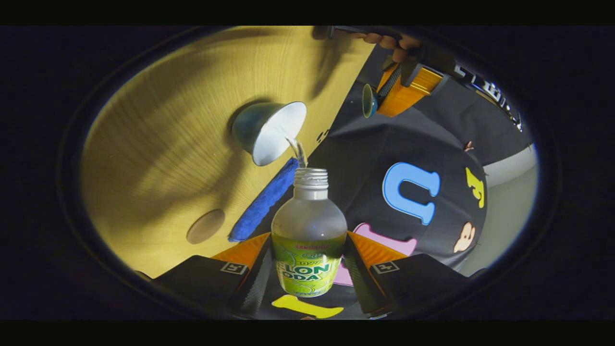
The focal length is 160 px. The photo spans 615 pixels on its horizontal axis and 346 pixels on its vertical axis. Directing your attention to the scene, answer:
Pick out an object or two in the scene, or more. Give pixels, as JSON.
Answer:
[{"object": "coaster", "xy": [205, 226]}, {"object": "open teacup", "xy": [271, 130]}, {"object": "water bottle", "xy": [309, 230]}, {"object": "wooden table", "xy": [158, 143]}]

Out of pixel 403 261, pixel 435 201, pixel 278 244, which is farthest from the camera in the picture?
pixel 435 201

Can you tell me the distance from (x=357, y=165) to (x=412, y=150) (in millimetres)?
264

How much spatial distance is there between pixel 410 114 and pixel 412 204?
16.38 inches

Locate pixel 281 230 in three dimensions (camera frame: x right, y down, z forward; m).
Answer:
(-0.020, 0.045, 0.105)

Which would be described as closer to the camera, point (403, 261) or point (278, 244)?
point (403, 261)

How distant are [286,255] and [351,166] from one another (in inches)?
19.76

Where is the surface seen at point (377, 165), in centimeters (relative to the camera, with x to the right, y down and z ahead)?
(27.1, -5.1, 55.3)

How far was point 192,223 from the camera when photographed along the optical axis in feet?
0.436

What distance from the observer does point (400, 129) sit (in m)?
0.542

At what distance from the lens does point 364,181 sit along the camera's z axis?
527mm

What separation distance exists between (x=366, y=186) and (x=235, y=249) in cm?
49.6

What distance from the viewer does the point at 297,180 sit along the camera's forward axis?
0.374 ft

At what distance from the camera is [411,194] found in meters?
0.480

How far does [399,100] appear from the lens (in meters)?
0.112

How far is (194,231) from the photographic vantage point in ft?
0.461

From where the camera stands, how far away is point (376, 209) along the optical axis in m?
0.473

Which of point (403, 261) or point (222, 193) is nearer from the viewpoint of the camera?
point (403, 261)
